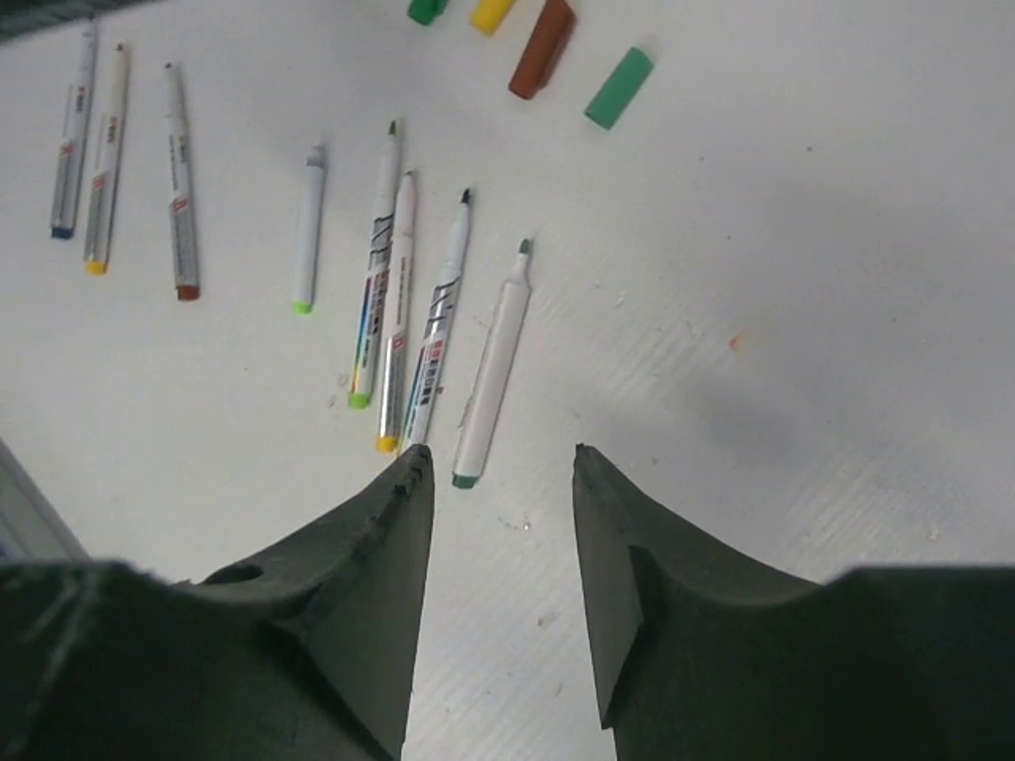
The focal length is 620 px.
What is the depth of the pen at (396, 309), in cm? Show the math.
Physical size ~ 13.0 cm
Endpoints: (386, 452), (406, 172)
Size in the image = sqrt((406 - 386)**2 + (452 - 172)**2) = 281 px
Depth = focal length * physical size / size in the image = 620 * 13.0 / 281 = 28.7 cm
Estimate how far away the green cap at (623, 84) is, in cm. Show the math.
Physical size ~ 3.2 cm
Endpoints: (595, 123), (646, 54)
Size in the image = sqrt((646 - 595)**2 + (123 - 54)**2) = 86 px
Depth = focal length * physical size / size in the image = 620 * 3.2 / 86 = 23.1 cm
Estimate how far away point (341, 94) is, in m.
0.302
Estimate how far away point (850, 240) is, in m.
0.225
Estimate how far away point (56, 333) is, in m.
0.379
